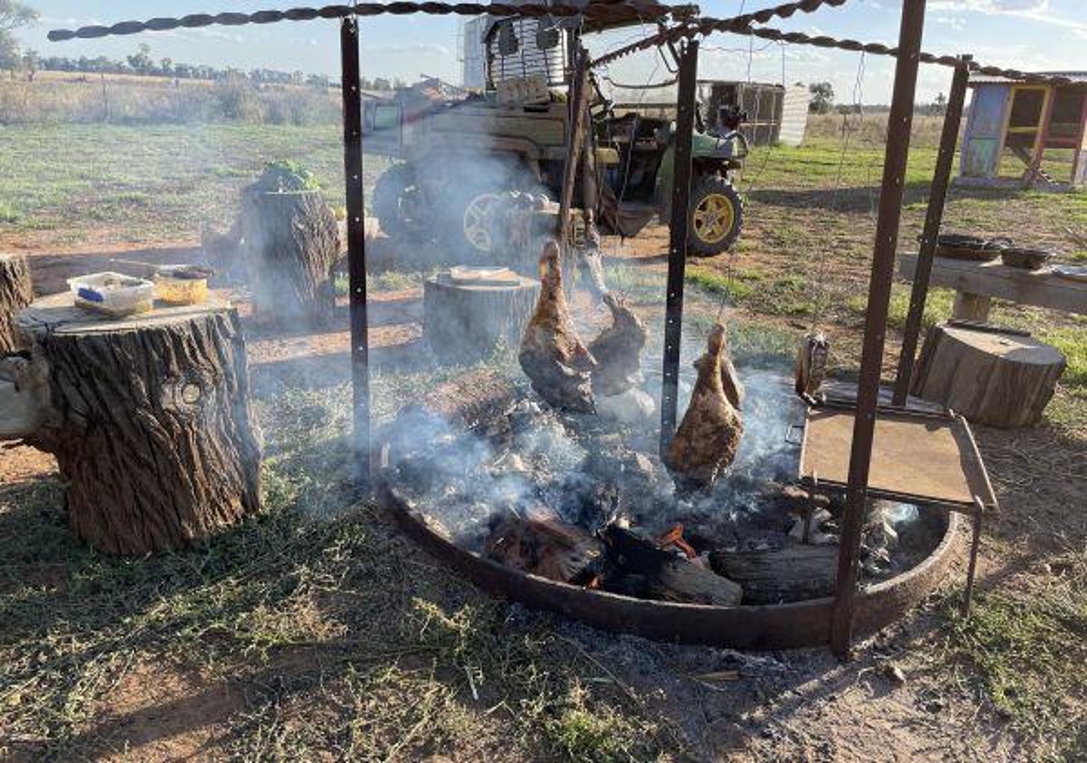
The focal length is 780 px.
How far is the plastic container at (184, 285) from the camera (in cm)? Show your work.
Opposite edges: (154, 285), (208, 285)
True size ≈ 26.0 cm
Size in pixels = 208 - 154 = 54 px
Depth = focal length × true size / size in pixels = 780 × 26.0 / 54 = 375.6 cm
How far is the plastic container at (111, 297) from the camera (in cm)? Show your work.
Opposite edges: (67, 283), (154, 300)
True size ≈ 40.2 cm
Size in pixels = √((154 - 67)² + (300 - 283)²) = 89 px
Depth = focal length × true size / size in pixels = 780 × 40.2 / 89 = 352.3 cm
